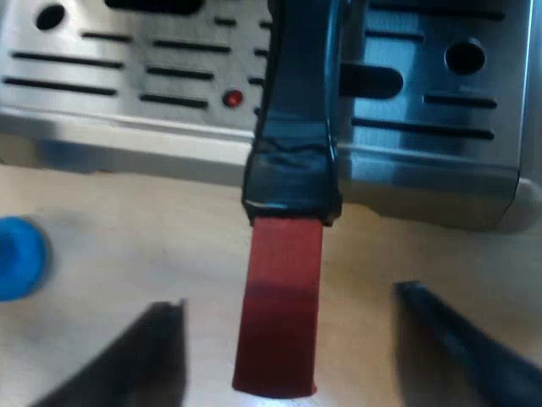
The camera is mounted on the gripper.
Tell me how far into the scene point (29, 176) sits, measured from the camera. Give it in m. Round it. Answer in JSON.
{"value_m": 0.33}
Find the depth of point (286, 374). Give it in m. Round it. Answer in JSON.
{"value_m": 0.13}
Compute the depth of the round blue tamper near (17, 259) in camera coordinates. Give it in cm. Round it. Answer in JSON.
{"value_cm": 30}
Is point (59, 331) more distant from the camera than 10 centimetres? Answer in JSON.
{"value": true}
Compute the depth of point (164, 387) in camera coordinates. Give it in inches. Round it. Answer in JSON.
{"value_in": 4}
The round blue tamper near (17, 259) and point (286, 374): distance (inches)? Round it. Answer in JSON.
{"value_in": 9}
